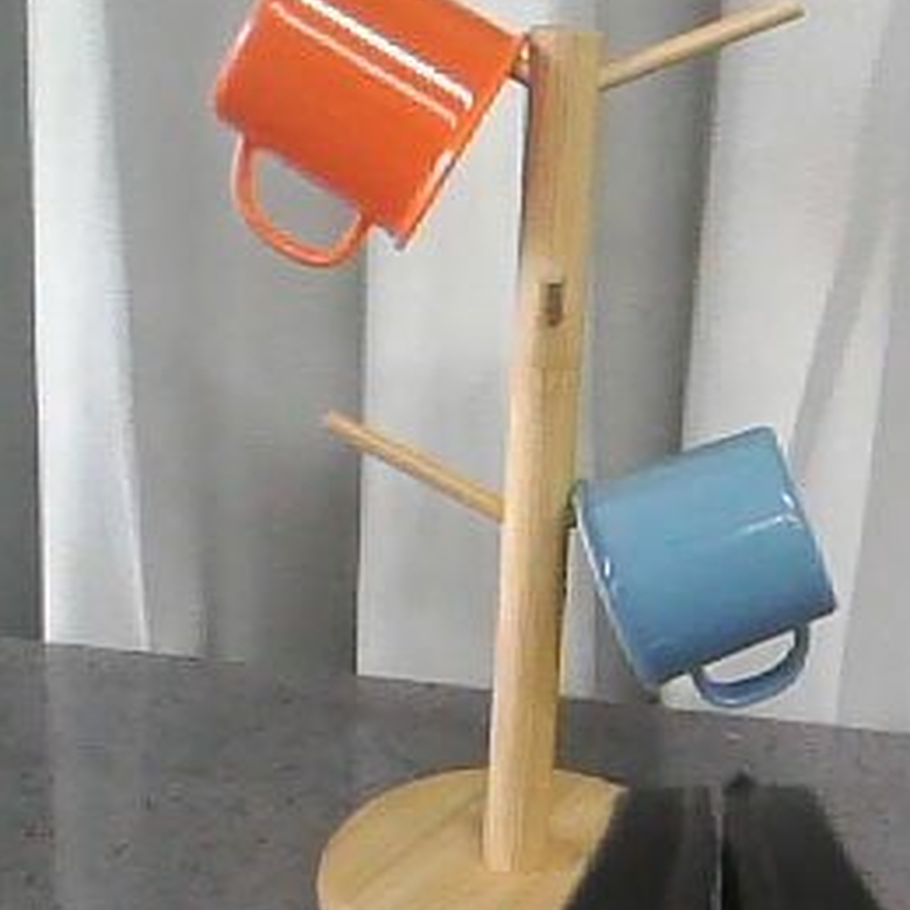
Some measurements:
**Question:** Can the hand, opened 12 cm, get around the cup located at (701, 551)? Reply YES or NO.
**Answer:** YES

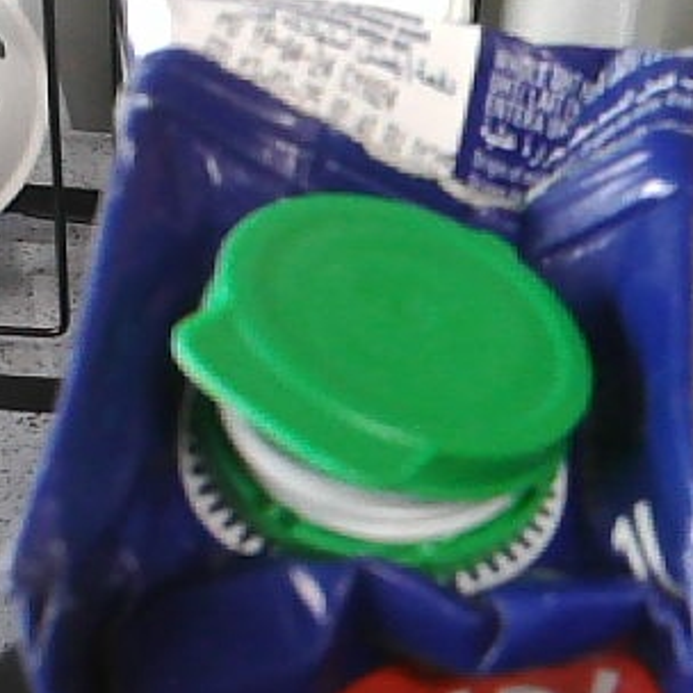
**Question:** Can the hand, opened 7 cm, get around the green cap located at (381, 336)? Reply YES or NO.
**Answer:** YES

